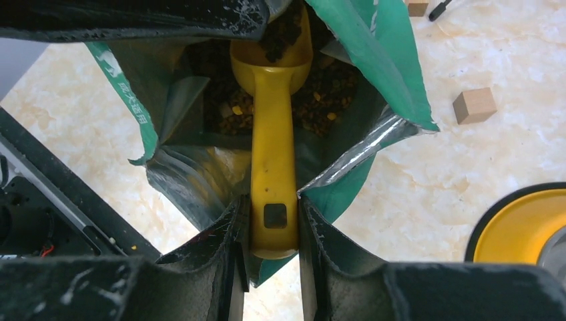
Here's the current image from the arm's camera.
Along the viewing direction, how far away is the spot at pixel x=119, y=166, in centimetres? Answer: about 41.8 cm
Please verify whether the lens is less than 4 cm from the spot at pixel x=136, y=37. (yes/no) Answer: no
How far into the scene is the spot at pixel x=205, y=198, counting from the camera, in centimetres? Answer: about 14.9 cm
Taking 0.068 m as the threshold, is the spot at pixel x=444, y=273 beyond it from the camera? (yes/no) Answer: no
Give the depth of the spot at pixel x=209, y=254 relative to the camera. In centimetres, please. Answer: about 7.8 cm
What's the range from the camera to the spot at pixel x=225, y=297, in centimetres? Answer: about 6.7 cm
